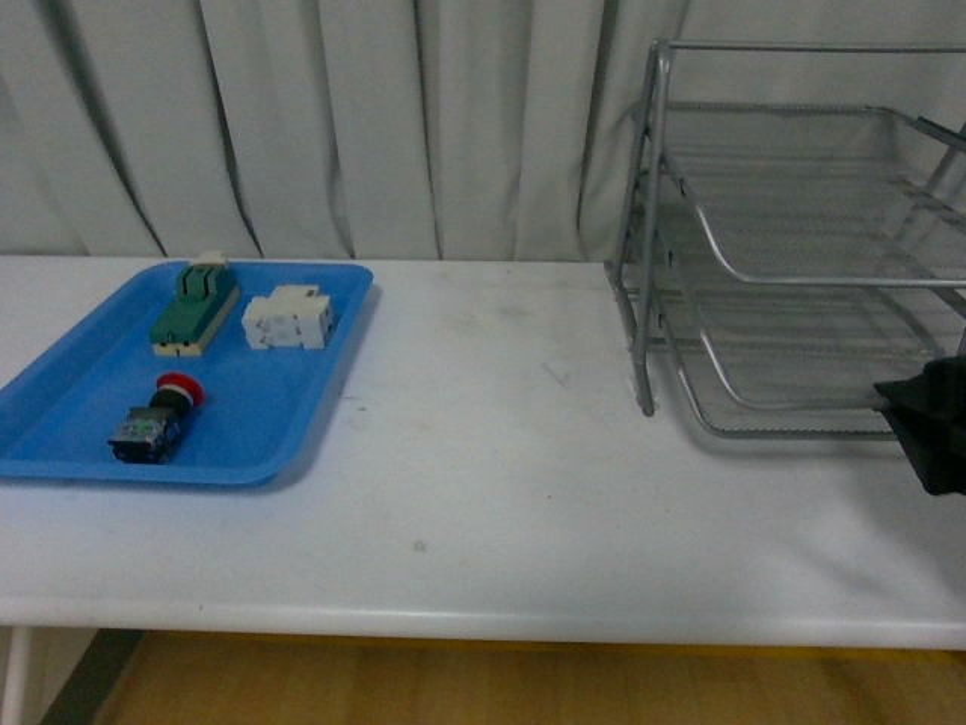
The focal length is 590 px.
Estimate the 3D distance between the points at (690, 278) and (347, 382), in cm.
30.3
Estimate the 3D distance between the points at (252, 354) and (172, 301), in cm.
9.9
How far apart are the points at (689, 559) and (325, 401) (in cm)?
29.6
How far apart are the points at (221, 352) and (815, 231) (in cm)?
63.2
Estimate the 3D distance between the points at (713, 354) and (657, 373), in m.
0.14
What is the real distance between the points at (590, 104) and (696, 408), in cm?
34.5
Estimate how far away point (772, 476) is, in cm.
45.8
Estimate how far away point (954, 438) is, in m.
0.30
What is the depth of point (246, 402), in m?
0.56
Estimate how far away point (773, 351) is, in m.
0.42
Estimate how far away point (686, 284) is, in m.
0.43
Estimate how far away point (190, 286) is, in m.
0.60
